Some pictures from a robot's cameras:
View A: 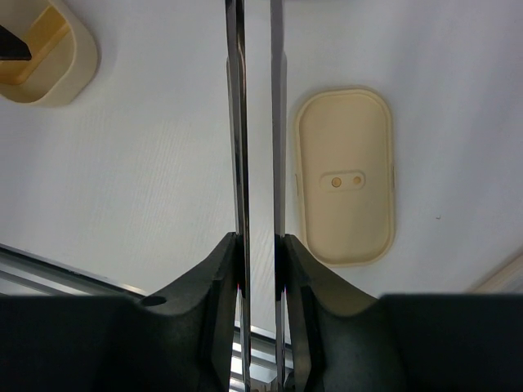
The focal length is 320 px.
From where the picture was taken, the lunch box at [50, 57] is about 33.5 cm away.
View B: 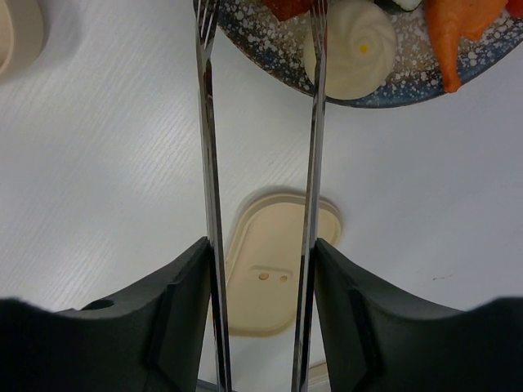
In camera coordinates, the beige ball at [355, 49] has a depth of 18.4 cm.
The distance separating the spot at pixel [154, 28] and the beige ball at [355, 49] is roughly 12.9 cm.
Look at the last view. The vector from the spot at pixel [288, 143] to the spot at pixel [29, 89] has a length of 18.8 cm.
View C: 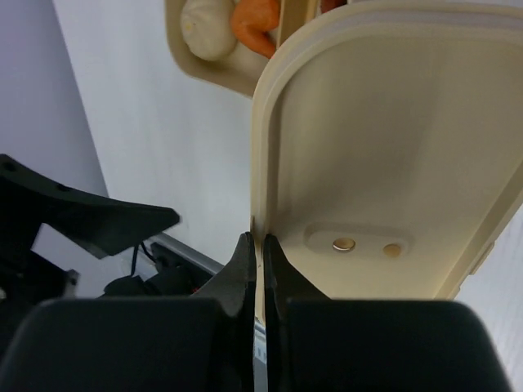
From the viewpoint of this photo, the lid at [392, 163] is 11.8 cm away.
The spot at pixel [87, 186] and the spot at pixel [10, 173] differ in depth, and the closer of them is the spot at pixel [10, 173].
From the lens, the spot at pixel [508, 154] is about 11.0 cm away.
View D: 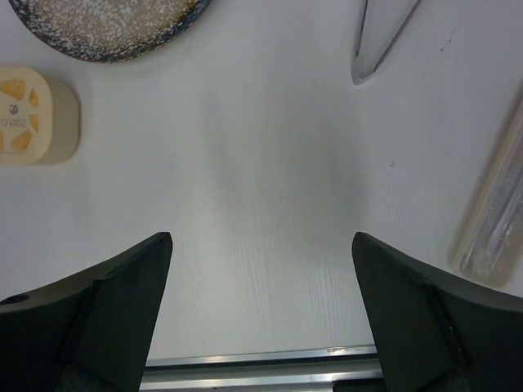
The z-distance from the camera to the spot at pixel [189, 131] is 35.2 cm.
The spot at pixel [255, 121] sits 34.1 cm from the camera.
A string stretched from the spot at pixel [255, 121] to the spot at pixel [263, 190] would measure 7.4 cm.
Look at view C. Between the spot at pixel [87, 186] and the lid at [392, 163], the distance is 70.8 cm.
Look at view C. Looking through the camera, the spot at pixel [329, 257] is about 15.3 cm away.
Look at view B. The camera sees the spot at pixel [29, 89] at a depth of 21.6 cm.
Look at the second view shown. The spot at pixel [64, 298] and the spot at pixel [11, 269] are 5.3 cm apart.
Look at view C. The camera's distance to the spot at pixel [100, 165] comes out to 64.8 cm.
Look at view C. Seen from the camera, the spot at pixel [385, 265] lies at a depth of 15.4 cm.
